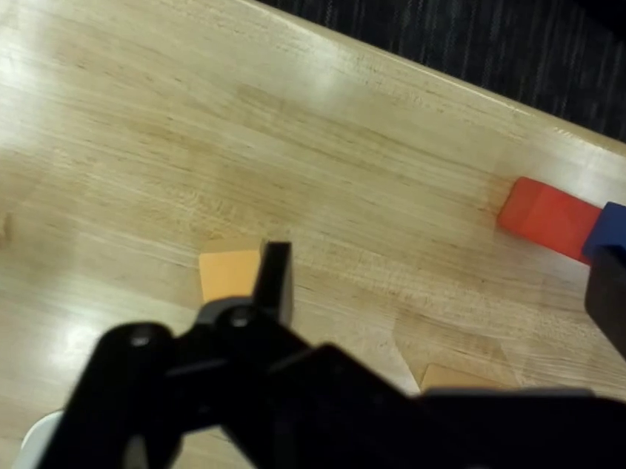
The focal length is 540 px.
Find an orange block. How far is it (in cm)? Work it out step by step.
Location: (543, 214)
Edges: (541, 244), (564, 192)
Span in pixels = sqrt((564 - 541)**2 + (244 - 192)**2) = 57 px
Actual span ~ 3.6 cm
Distance from the camera = focal length * actual span / span in pixels = 540 * 3.6 / 57 = 34.1 cm
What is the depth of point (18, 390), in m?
0.37
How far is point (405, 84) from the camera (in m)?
0.36
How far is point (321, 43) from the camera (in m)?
0.36
